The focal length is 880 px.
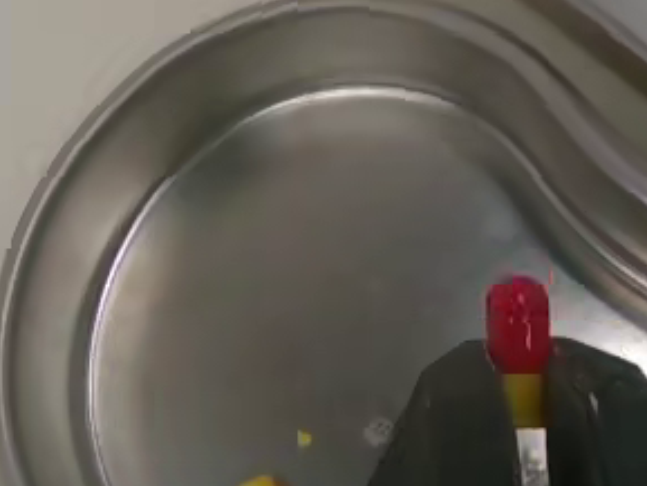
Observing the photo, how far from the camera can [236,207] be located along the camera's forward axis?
186 millimetres

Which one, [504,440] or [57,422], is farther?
[57,422]

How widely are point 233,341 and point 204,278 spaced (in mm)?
15

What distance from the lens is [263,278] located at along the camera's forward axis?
0.588ft

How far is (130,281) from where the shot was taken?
0.605 ft

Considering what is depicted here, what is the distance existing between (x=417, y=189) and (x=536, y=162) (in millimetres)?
24

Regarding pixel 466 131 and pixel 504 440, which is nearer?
pixel 504 440

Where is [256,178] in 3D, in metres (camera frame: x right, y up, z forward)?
(-0.013, 0.013, 0.186)

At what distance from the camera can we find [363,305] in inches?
6.75

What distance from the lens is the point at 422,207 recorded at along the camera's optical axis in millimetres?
173

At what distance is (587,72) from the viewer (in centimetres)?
16.9

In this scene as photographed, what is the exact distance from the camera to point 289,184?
184 mm

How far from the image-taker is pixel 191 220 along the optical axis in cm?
18.7

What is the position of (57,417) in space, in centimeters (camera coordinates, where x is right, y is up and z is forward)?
(-5.0, -3.3, 17.4)

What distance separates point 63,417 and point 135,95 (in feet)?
0.212

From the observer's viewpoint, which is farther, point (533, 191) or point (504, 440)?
point (533, 191)

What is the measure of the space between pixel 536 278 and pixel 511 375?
0.070 m

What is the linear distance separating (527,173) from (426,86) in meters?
0.028

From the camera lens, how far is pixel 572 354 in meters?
0.087

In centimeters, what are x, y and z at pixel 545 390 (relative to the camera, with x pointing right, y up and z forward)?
(2.3, -1.5, 8.9)

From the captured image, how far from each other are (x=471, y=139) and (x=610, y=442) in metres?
0.109
